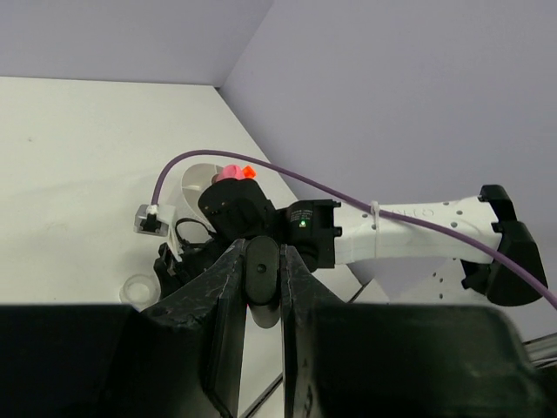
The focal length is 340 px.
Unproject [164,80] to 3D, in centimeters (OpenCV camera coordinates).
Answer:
(-29.0, -33.4, 86.2)

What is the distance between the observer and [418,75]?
2.343ft

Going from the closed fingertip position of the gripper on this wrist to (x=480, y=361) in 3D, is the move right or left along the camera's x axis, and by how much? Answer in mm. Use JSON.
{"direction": "right", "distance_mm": 25}

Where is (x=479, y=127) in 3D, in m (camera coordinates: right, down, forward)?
(0.402, -0.169, 0.675)

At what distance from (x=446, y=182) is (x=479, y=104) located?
0.167 m

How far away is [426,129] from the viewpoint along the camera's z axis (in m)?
0.734

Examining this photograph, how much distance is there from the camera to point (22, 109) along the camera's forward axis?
1.907 ft

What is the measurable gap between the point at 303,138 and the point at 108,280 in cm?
59.7

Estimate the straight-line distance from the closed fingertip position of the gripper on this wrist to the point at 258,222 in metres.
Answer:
0.245

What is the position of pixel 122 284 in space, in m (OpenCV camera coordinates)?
(-0.236, 0.109, 0.514)

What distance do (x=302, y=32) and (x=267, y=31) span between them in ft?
0.348

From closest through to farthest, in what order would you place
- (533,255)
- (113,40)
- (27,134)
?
(533,255), (27,134), (113,40)

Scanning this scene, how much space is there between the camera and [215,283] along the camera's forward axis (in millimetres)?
97

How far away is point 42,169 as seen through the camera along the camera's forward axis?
542mm

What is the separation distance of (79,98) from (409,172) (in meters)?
0.713

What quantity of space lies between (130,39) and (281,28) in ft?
1.211

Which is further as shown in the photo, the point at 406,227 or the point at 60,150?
the point at 60,150

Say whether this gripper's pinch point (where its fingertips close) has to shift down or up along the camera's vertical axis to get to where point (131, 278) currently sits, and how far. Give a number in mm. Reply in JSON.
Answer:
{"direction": "down", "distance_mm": 85}

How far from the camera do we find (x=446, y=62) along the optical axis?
2.230 feet

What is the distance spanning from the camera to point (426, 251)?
0.392 meters

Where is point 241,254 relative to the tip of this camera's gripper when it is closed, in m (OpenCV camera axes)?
(-0.007, -0.001, -0.024)

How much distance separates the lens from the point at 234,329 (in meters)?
0.096

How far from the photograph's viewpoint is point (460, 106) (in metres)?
0.685

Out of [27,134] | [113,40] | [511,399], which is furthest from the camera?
[113,40]

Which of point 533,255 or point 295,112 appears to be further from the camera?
point 295,112

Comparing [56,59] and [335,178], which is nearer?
[56,59]

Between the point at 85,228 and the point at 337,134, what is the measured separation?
59.4cm
